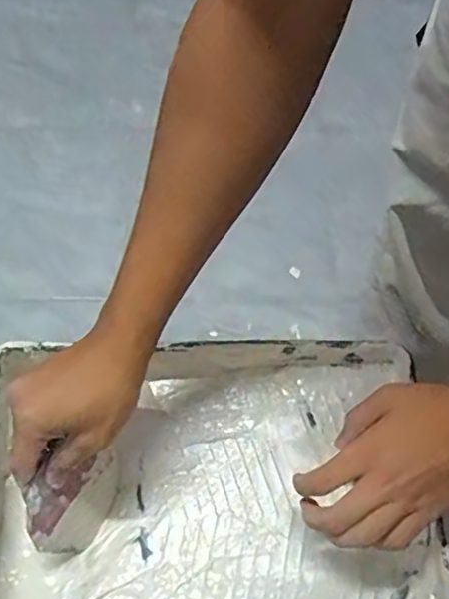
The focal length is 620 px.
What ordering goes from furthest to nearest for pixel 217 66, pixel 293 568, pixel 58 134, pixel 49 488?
1. pixel 58 134
2. pixel 293 568
3. pixel 49 488
4. pixel 217 66

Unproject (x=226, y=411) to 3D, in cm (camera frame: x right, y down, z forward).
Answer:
(0.2, 9.8, 53.7)

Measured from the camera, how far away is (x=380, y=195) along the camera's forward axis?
47.06 inches

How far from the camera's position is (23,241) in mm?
1108

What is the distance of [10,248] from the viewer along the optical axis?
1.100 m

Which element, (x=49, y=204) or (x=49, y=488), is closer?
(x=49, y=488)

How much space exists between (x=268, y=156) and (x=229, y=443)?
9.92 inches

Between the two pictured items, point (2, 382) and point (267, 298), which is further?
point (267, 298)

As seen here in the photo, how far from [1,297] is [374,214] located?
694mm

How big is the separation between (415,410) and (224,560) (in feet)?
0.651

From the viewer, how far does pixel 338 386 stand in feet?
1.789

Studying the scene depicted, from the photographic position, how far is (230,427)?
53.1cm

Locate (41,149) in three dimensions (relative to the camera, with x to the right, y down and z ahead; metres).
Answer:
(-0.367, -0.296, 1.255)

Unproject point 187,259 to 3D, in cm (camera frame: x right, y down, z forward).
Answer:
(-2.4, -2.4, 39.3)

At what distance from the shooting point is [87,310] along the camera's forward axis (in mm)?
1112

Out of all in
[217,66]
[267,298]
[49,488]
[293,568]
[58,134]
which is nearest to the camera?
[217,66]

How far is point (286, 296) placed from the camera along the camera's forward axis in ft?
3.709

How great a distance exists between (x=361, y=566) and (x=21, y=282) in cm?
79.3

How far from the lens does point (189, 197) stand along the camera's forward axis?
1.235 ft

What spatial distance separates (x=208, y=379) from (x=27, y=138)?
902 mm

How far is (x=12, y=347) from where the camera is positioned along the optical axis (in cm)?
49.7

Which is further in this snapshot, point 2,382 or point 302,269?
point 302,269

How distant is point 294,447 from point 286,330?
590 mm
